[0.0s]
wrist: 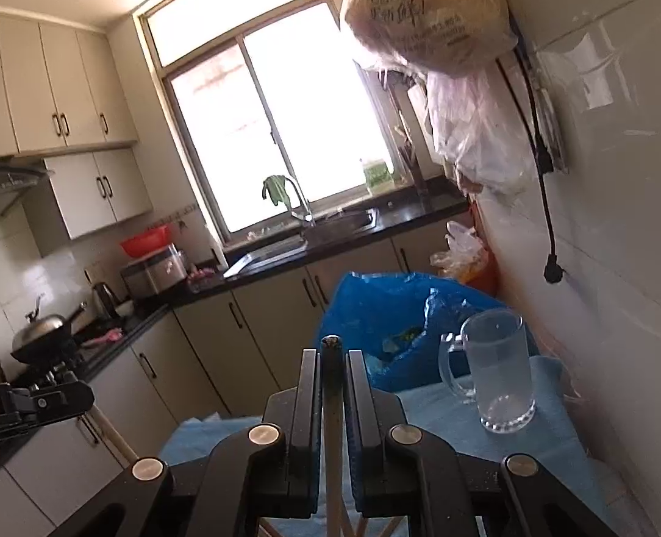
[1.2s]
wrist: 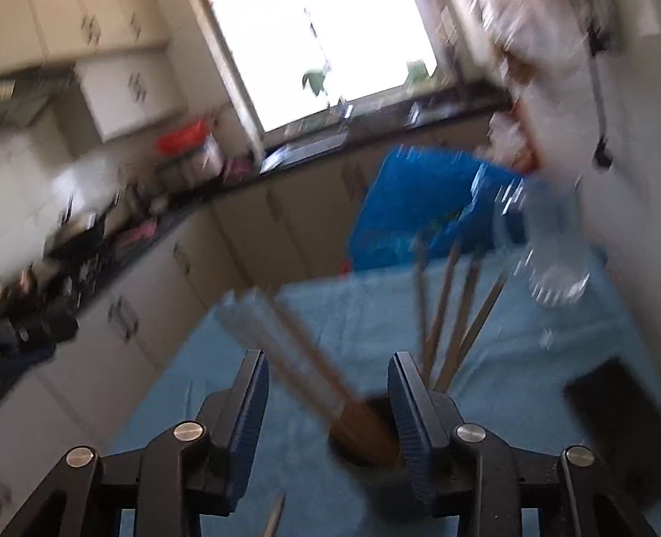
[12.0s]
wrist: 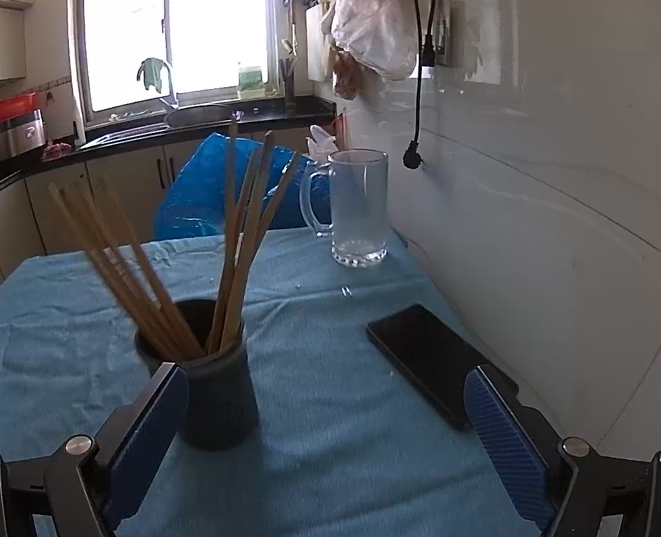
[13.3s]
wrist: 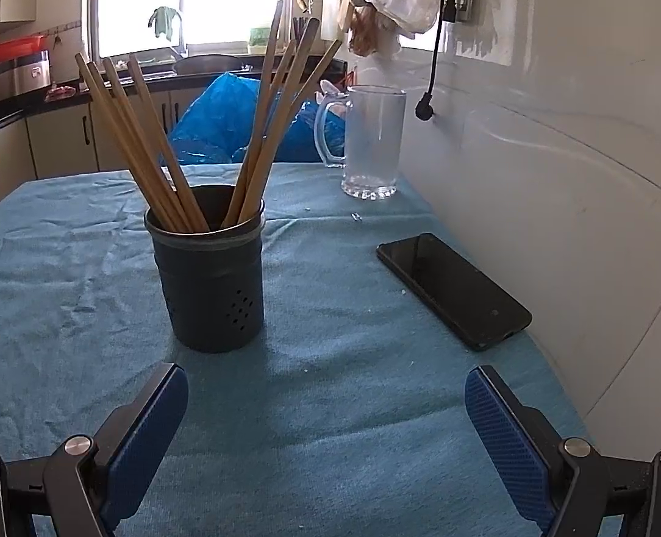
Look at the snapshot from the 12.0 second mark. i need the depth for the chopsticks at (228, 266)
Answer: 24.7 centimetres
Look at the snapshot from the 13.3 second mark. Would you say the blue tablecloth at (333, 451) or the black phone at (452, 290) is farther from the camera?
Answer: the black phone
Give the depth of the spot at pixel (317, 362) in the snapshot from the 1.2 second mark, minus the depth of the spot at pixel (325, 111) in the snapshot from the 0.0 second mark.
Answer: -166.0 centimetres
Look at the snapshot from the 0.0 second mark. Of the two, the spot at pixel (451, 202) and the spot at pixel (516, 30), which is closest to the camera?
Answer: the spot at pixel (516, 30)
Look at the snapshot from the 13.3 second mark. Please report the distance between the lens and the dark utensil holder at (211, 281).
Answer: 22.7 centimetres
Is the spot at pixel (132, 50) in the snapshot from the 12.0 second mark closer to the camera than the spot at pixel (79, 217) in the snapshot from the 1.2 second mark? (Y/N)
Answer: N
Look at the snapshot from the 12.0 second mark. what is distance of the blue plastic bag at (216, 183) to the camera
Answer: 82.1 centimetres
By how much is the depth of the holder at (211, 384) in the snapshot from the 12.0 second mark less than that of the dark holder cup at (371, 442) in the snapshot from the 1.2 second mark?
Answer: 3.7 centimetres
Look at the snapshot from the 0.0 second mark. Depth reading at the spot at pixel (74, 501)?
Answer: 82.7 centimetres
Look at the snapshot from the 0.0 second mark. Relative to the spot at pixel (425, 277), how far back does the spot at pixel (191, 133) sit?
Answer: 125.1 centimetres
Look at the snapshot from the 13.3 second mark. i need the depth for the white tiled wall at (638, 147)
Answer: 25.8 centimetres
